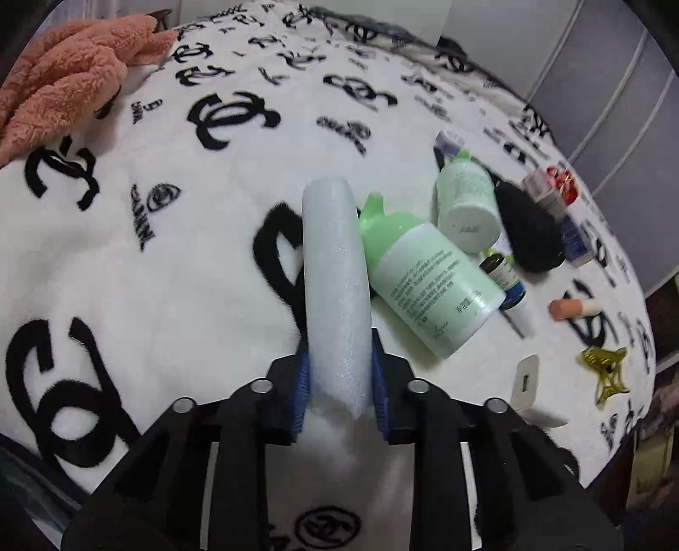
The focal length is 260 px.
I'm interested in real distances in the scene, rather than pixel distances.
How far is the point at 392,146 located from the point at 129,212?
22.5 cm

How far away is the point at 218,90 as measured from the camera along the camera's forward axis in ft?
0.753

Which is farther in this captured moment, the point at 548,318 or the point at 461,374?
the point at 548,318

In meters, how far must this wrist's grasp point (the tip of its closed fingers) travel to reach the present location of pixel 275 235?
0.068

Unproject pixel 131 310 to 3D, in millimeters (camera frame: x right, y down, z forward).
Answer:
(-108, 18, 102)

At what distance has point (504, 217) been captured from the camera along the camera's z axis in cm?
18.9

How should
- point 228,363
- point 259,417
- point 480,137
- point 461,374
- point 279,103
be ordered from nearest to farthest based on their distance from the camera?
1. point 259,417
2. point 228,363
3. point 461,374
4. point 279,103
5. point 480,137

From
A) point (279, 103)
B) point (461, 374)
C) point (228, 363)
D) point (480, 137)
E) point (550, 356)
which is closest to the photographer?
point (228, 363)

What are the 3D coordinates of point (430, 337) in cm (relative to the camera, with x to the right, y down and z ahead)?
(4.0, 2.8, 11.1)

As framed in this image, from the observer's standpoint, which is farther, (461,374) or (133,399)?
(461,374)

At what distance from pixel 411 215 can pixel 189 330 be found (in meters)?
0.124

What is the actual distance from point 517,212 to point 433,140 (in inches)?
4.97

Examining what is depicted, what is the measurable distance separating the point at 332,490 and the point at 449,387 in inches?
3.00

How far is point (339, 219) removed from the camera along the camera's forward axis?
120 millimetres

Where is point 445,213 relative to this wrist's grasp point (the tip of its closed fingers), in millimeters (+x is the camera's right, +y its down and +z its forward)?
(69, -76, 29)

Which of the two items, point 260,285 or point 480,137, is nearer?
point 260,285

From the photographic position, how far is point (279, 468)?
81 mm

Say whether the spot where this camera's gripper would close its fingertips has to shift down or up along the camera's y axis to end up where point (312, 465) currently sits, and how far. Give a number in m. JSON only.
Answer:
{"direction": "down", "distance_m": 0.041}

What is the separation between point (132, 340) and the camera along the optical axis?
3.72 inches

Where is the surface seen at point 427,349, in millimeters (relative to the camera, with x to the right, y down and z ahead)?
(45, 38, 126)

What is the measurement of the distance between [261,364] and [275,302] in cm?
3.1

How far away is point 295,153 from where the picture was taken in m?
0.184

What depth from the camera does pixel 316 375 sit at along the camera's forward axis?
97 millimetres

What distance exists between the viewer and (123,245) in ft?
0.395

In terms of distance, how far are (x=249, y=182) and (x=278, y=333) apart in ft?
0.347

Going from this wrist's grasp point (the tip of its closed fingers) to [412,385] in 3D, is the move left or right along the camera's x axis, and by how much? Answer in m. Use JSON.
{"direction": "right", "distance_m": 0.023}

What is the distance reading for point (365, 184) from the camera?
0.181 meters
